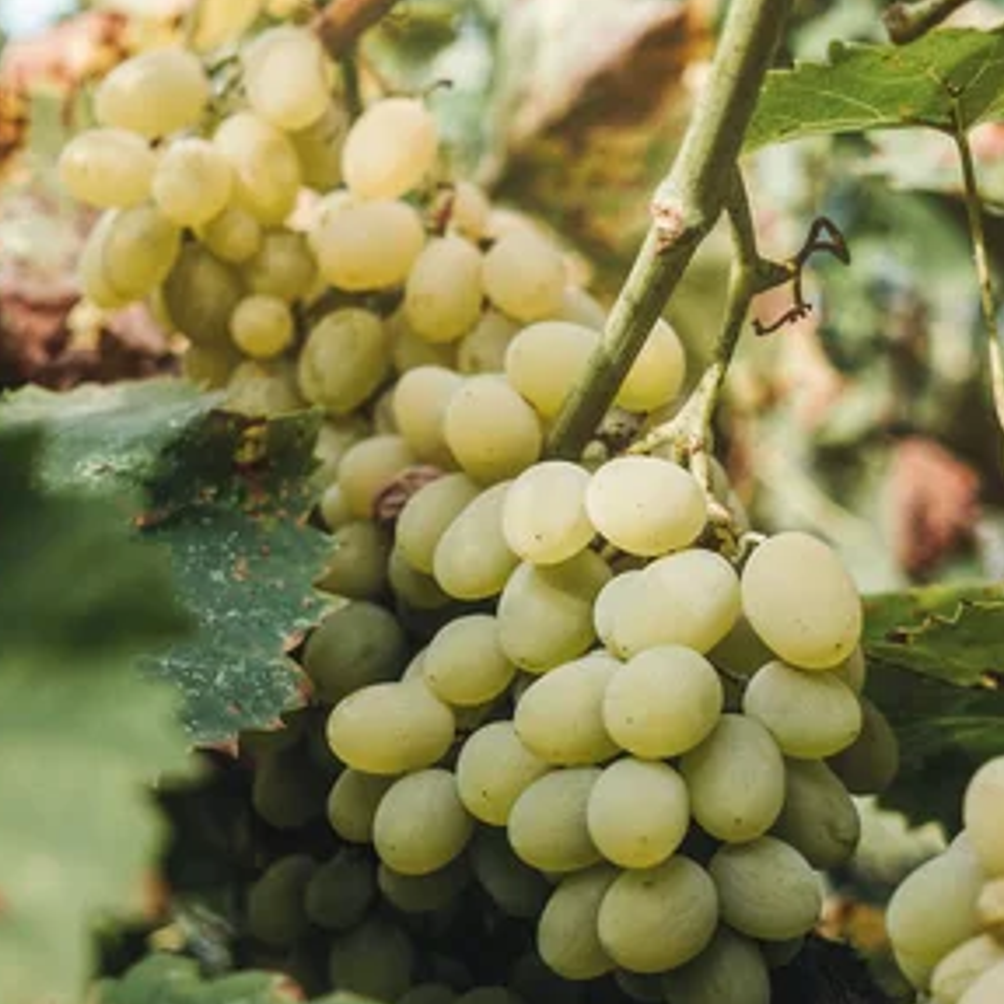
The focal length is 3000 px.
[request] Is the unripe green grape @ (x=802, y=599) more than 4.1 cm wide, edge to edge? Reply YES or NO.
[reply] NO
[request] How far into the scene is the large green leaf @ (x=925, y=85), counting from the camera, in cm?
[reply] about 60.3 cm
[request] Depth to the unripe green grape @ (x=802, y=599), please. Report lengths in cm.
[reply] about 52.9 cm
